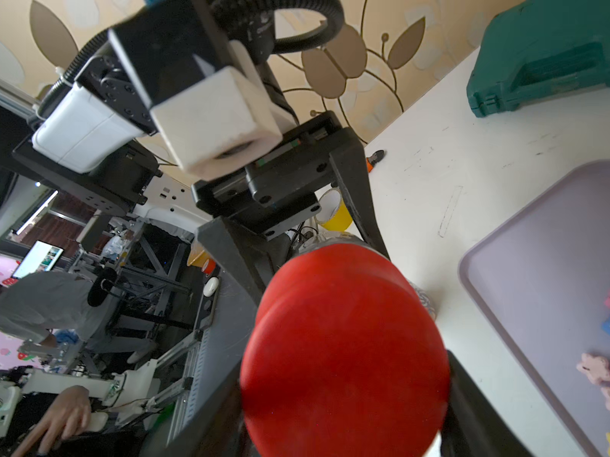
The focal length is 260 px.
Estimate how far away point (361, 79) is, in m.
0.635
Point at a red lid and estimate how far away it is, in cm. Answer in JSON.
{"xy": [349, 370], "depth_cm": 8.1}
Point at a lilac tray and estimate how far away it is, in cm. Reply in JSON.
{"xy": [609, 227], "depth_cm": 27.1}
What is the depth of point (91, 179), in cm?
33.1
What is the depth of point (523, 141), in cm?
38.0
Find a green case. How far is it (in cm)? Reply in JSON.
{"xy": [556, 46], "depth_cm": 35.4}
